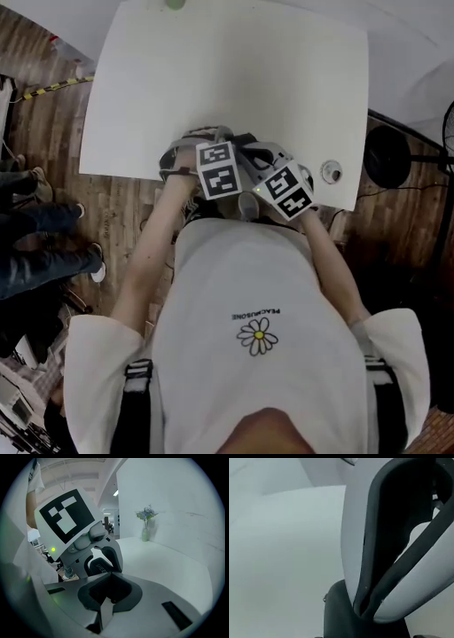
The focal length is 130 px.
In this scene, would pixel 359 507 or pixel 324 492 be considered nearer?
pixel 359 507

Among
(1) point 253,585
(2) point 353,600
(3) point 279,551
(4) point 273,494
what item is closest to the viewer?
(2) point 353,600

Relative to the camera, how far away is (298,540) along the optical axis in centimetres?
24.1

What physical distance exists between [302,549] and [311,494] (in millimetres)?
210

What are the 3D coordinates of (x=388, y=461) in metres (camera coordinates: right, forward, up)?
(0.032, 0.089, 0.067)

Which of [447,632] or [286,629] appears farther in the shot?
[286,629]

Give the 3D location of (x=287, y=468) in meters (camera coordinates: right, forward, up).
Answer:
(-0.260, 0.591, 0.376)

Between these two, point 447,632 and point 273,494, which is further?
point 273,494

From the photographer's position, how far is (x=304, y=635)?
0.13 meters

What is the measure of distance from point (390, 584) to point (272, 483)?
0.64 m

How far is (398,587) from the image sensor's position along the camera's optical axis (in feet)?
0.22

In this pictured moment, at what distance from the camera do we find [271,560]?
22.6 centimetres

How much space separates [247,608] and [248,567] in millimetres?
88

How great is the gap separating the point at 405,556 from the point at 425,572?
14 millimetres

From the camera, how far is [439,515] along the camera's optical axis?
6.2 centimetres

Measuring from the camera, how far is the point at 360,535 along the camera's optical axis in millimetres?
91

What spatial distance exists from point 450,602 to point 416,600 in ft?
0.31

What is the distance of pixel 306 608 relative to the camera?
0.15m

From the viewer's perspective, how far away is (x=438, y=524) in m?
0.06

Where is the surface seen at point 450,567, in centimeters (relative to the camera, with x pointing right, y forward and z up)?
(5.7, 5.4, -0.8)

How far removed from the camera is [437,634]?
89 mm

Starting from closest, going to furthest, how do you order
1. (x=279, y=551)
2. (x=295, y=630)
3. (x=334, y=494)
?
1. (x=295, y=630)
2. (x=279, y=551)
3. (x=334, y=494)

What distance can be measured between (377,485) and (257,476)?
22.38 inches
